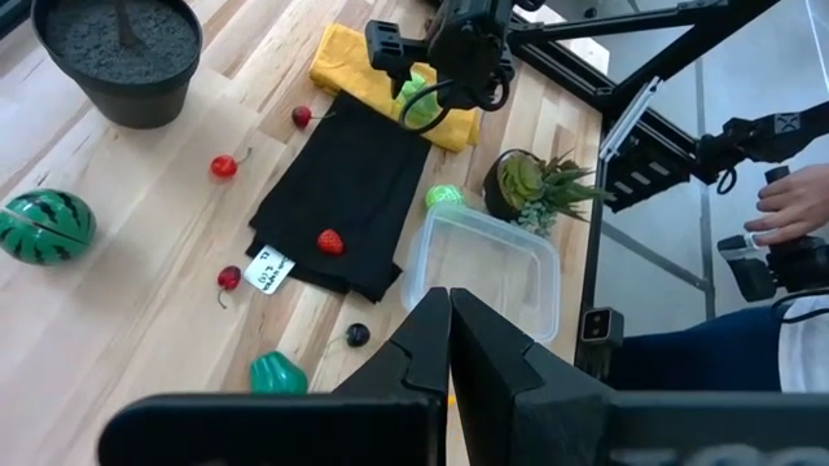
Between the claim that the red berry at (329, 241) is further left than the striped green ball at (47, 219) and the claim that the striped green ball at (47, 219) is further left than the red berry at (329, 241), which is correct, the first claim or the second claim?
A) the first claim
B) the second claim
=> B)
If the photo were rotated 180 degrees, which side of the red berry at (329, 241) would the striped green ball at (47, 219) be on, right or left?
A) right
B) left
=> A)
Rotate the picture 90 degrees clockwise: which edge, bottom or top, is the white tag at (266, 272) now closer to?
A) top
B) bottom
=> A)
Would pushing the white tag at (266, 272) toward the gripper mean moving it leftward in the camera's view?
A) yes
B) no
=> B)
